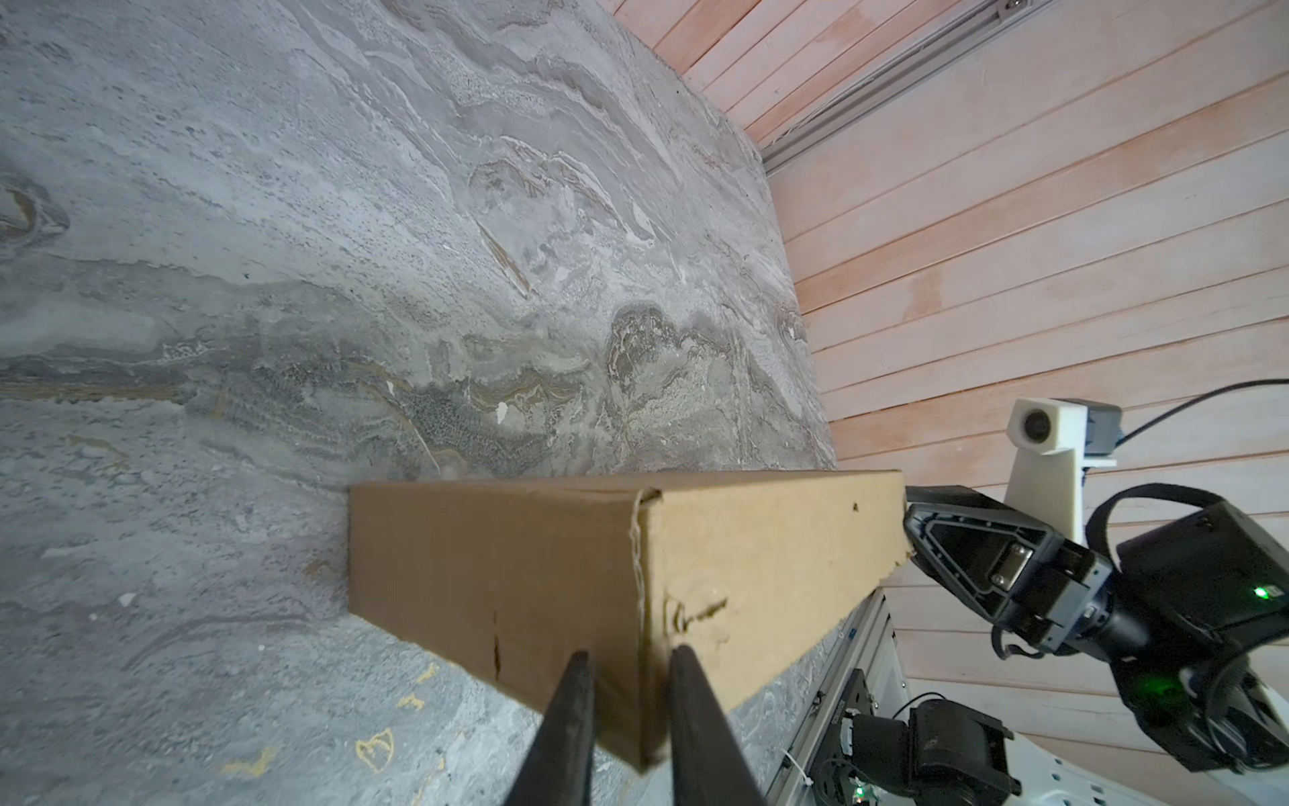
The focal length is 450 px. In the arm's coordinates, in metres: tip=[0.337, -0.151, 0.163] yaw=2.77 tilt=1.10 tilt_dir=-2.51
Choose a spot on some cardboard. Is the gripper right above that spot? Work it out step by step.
Cardboard: pixel (517, 572)
Spot straight below the gripper: (627, 677)
Error right in the picture ~ -0.007 m
Error up in the picture ~ 0.020 m
Picture right, in the arm's axes = (cos(yaw), sin(yaw)) = (cos(2.77), sin(2.77)) = (-0.932, 0.363)
Picture up, in the arm's axes = (-sin(yaw), cos(yaw)) = (-0.363, -0.932)
Move = error right * picture right + error up * picture up = -0.007 * (-0.932, 0.363) + 0.020 * (-0.363, -0.932) = (-0.001, -0.021) m
New position = tip + move = (0.337, -0.151) + (-0.001, -0.021) = (0.336, -0.172) m
Length of the move = sqrt((-0.001)**2 + (-0.021)**2) = 0.021 m
Lined up (within 0.02 m)? 0.021 >= 0.02, so no
